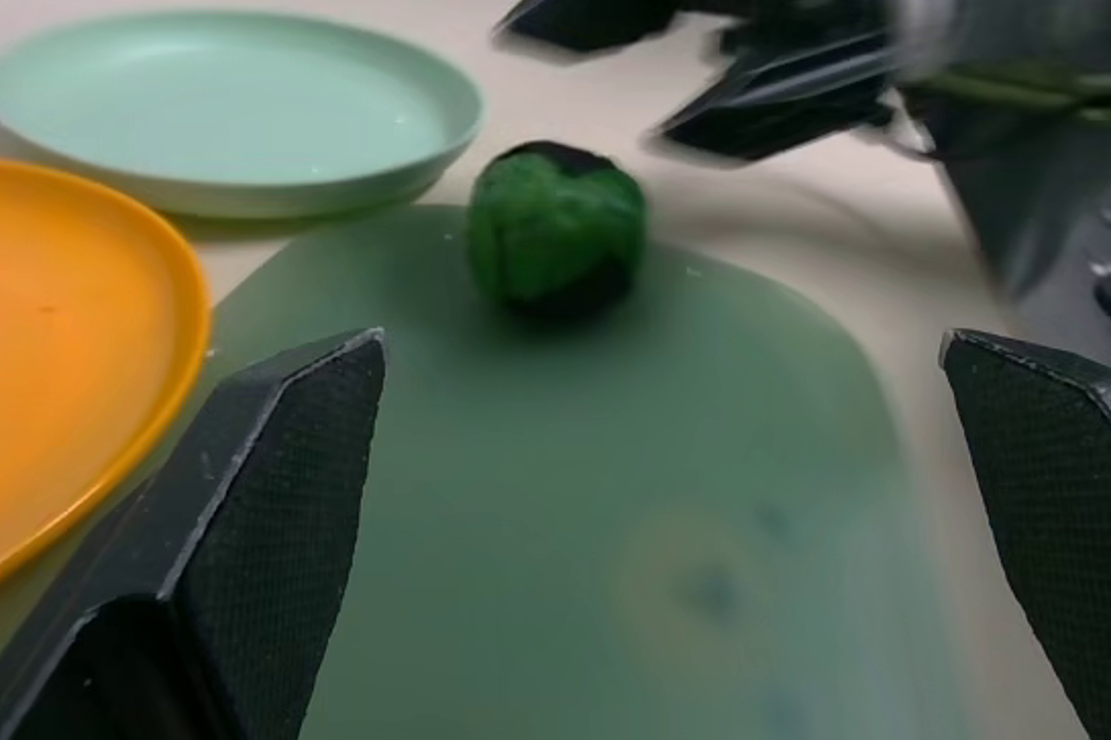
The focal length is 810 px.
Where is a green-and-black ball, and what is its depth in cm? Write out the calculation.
Position in the image: (555, 217)
Edges: (470, 211), (642, 254)
Apparent size = sqrt((642 - 470)^2 + (254 - 211)^2) = 177 px
Actual size ≈ 5.4 cm
Distance from the camera = focal length * actual size / apparent size = 810 * 5.4 / 177 = 24.7 cm
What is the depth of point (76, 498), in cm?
15.6
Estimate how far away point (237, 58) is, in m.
0.400
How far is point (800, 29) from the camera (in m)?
0.246
